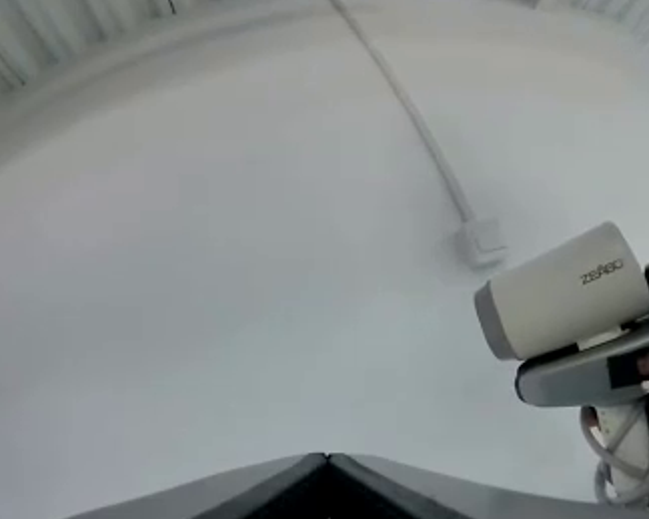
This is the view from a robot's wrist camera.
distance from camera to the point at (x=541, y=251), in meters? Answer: 0.534 m
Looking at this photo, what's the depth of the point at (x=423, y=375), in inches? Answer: 17.7 in
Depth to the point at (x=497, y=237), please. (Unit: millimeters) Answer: 503 mm
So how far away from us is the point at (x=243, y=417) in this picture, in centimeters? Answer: 43.1 cm
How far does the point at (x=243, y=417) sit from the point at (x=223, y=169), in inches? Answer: 18.9 in
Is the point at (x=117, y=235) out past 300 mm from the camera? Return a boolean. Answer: true
